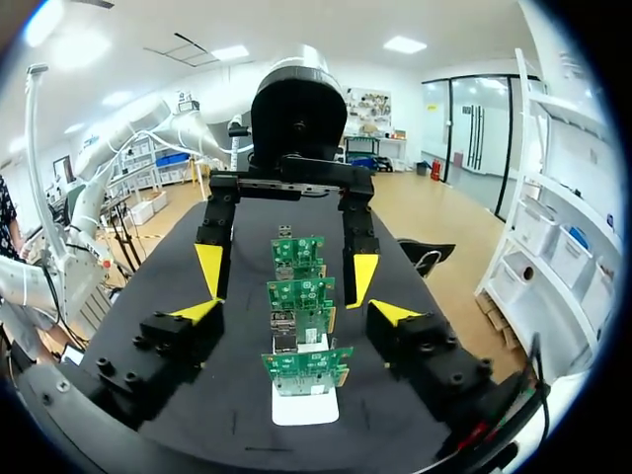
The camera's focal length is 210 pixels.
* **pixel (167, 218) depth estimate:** 2.54 meters
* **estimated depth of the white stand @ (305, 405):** 0.19 meters
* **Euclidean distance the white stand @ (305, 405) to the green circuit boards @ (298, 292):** 0.15 meters
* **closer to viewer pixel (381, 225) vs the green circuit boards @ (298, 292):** the green circuit boards @ (298, 292)
